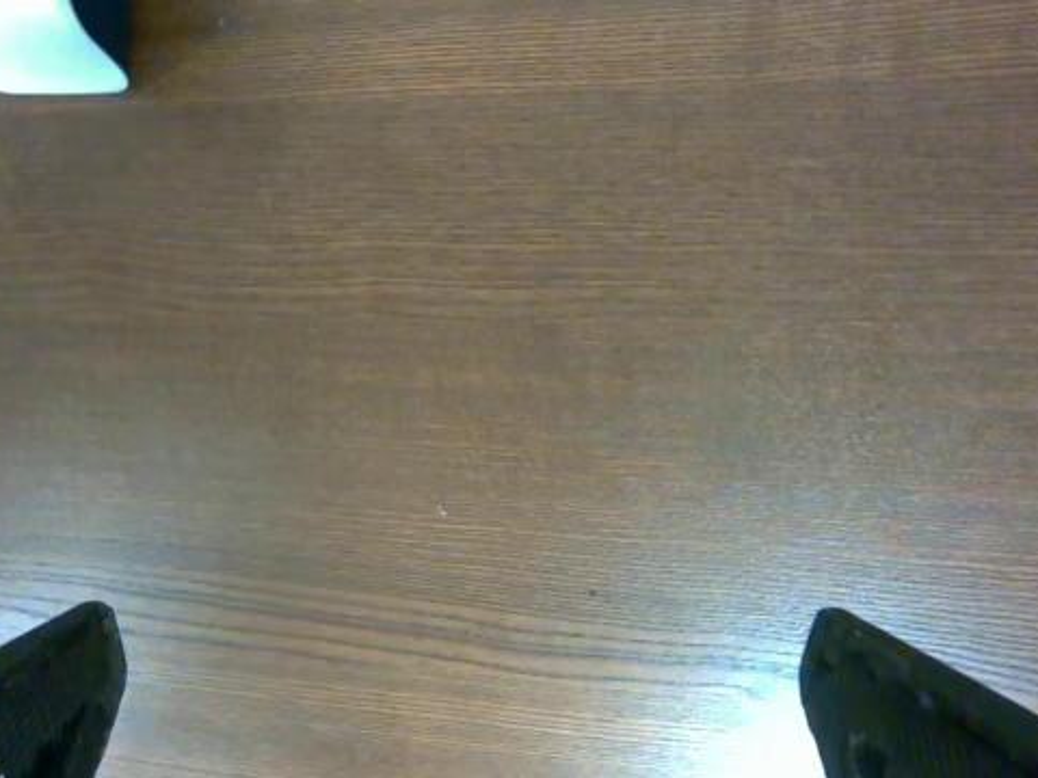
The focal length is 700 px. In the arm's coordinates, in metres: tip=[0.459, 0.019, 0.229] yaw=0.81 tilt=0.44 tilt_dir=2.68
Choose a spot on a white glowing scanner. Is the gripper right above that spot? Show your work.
White glowing scanner: at (24, 46)
Going straight down, the gripper lands at: (531, 457)
Error right in the picture ~ -0.225 m
Error up in the picture ~ 0.183 m
Picture right, in the arm's axes = (cos(yaw), sin(yaw)) = (cos(0.81), sin(0.81)) = (0.689, 0.724)
Picture up, in the arm's axes = (-sin(yaw), cos(yaw)) = (-0.724, 0.689)
Move = error right * picture right + error up * picture up = -0.225 * (0.689, 0.724) + 0.183 * (-0.724, 0.689) = (-0.288, -0.037) m
New position = tip + move = (0.459, 0.019) + (-0.288, -0.037) = (0.171, -0.018) m
Distance to move = sqrt((-0.288)**2 + (-0.037)**2) = 0.290 m
Lined up (within 0.02 m)? 0.290 >= 0.02, so no
